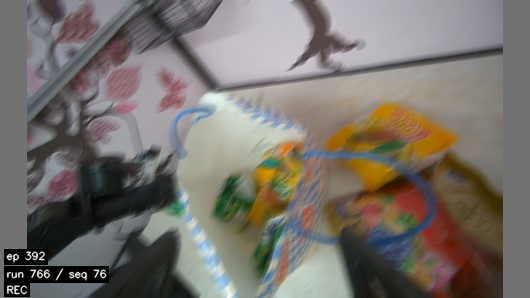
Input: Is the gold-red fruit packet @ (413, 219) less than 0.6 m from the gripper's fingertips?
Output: Yes.
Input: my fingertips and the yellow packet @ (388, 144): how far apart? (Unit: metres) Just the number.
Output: 0.346
